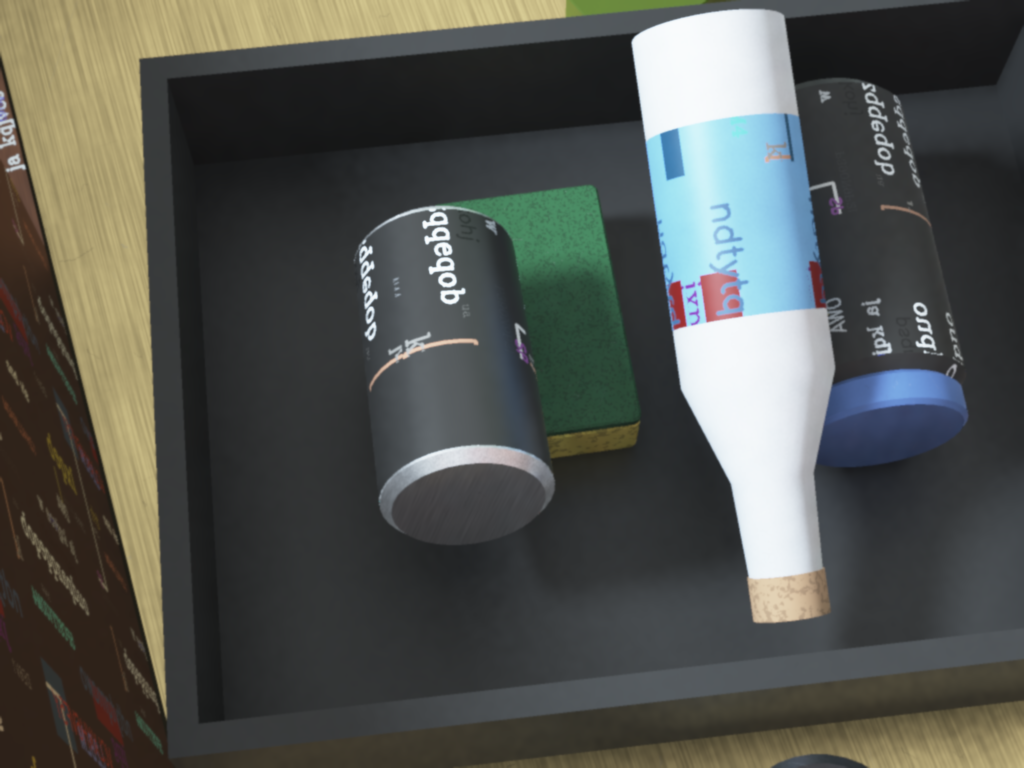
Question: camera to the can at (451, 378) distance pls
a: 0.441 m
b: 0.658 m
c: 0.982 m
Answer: b

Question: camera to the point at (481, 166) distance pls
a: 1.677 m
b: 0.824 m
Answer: b

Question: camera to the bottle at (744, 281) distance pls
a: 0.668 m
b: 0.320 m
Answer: a

